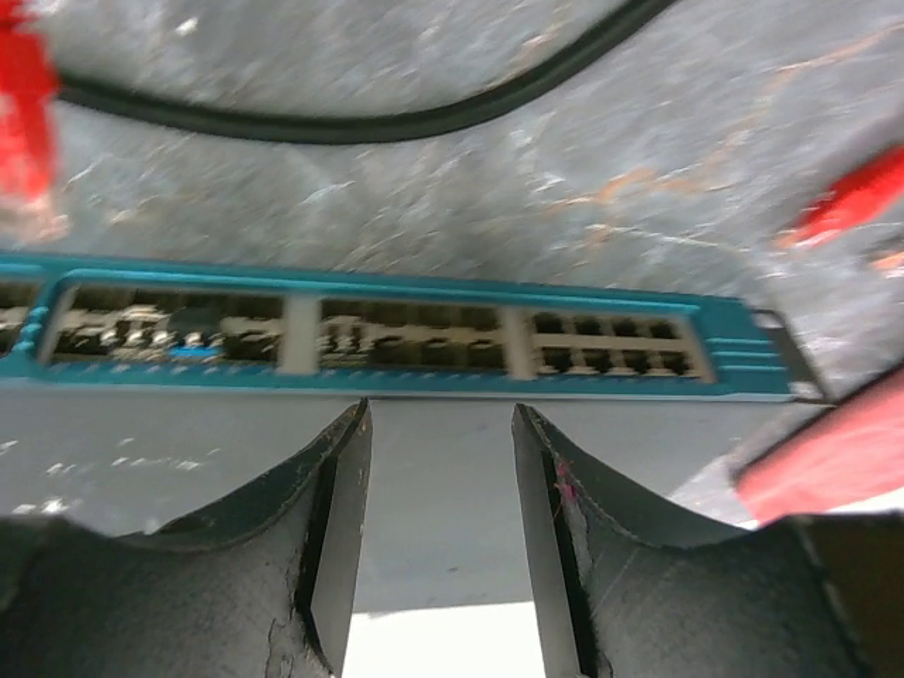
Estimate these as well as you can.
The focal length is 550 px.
Input: Sideways, where's the red plug @ (870, 189) compared to the fingertips? Round it. Tell me briefly.
Output: Estimate: 12 centimetres to the right.
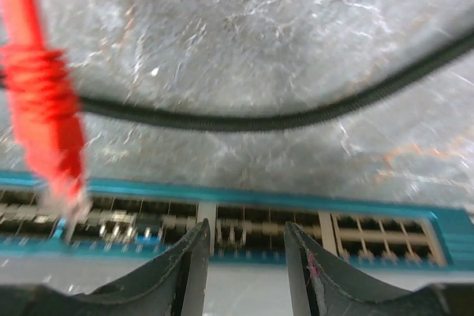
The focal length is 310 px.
Input: Sideways, where's the red plug compared to the fingertips? Round it. Tell me briefly.
Output: Estimate: 4 centimetres to the left.
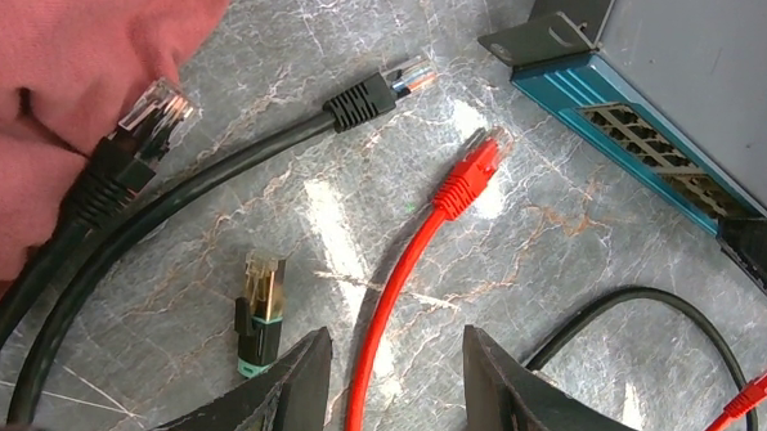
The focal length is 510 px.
Input: Sideways, where's the red plug @ (756, 391) compared to the fingertips? Round it. Tell me briefly.
Output: Estimate: 19 centimetres to the right.
